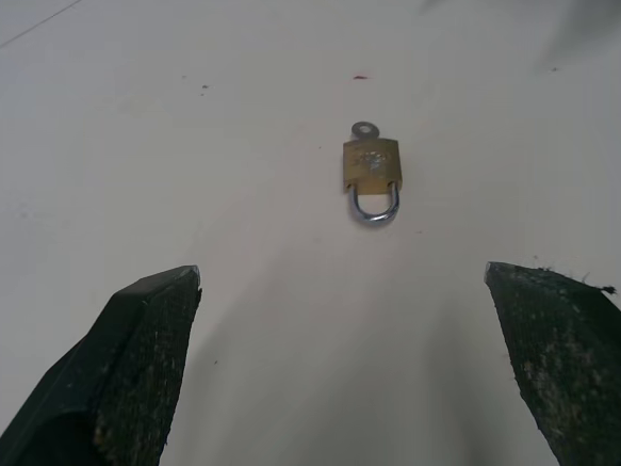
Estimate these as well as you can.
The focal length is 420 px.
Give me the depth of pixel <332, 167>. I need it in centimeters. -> Roughly 18.1 cm
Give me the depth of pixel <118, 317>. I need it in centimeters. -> Roughly 6.9 cm
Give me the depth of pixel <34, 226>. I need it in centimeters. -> Roughly 17.9 cm
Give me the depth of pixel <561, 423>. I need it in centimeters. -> Roughly 7.3 cm
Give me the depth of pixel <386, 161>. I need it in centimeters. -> Roughly 16.9 cm
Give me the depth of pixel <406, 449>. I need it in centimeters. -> Roughly 11.4 cm
